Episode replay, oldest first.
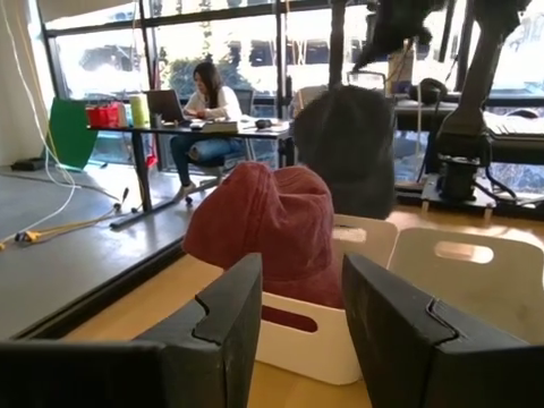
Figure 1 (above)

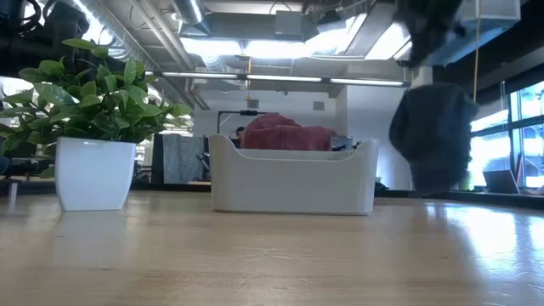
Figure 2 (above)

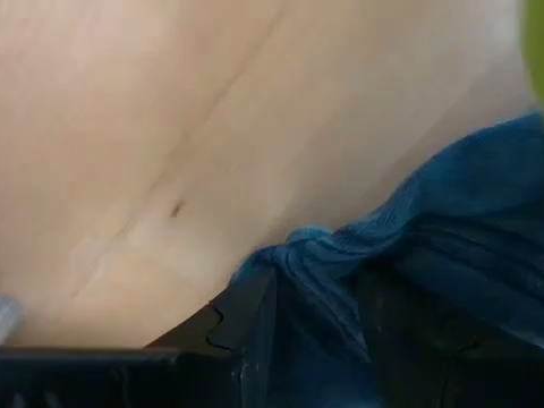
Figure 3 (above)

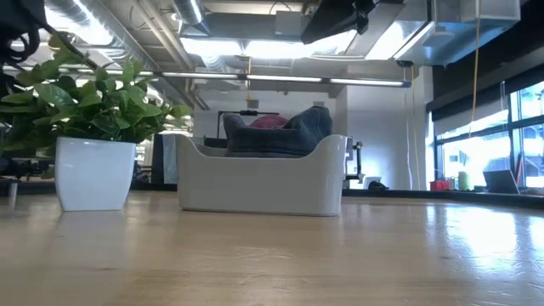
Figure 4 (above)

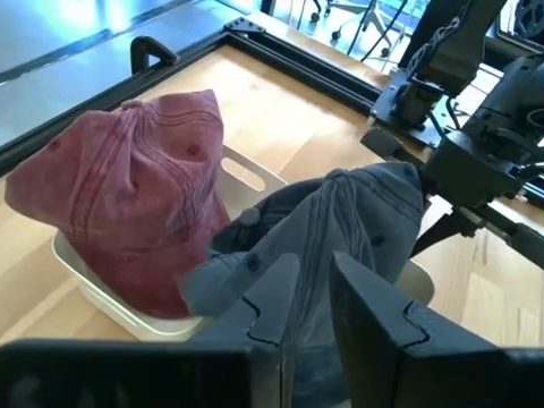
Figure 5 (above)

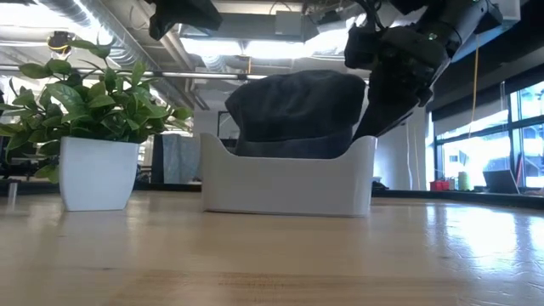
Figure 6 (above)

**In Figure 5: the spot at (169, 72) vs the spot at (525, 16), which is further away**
the spot at (169, 72)

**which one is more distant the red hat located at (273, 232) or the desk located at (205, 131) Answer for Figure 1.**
the desk

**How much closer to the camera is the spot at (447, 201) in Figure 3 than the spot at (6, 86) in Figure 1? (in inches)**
148 in

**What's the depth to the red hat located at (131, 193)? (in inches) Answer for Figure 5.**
around 11 in

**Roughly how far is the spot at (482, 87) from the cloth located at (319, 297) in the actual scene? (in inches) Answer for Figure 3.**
around 3 in

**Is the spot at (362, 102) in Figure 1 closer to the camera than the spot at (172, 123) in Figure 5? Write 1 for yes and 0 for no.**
0

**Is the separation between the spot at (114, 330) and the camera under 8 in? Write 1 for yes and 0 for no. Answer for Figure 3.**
1

